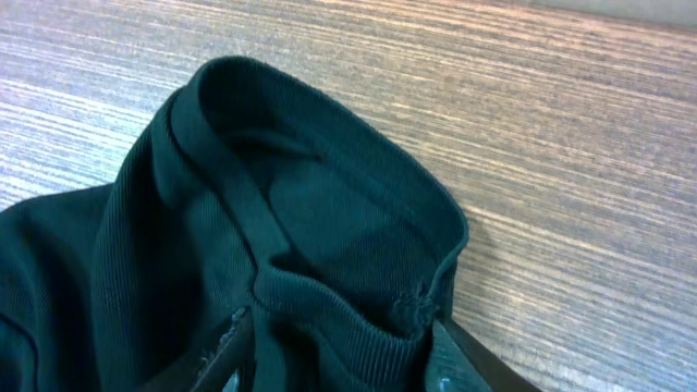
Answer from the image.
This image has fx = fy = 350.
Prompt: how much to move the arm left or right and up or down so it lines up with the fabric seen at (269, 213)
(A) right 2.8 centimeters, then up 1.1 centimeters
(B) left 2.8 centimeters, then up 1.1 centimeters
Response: (B) left 2.8 centimeters, then up 1.1 centimeters

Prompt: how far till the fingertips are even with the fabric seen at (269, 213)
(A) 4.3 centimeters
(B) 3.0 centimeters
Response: (A) 4.3 centimeters

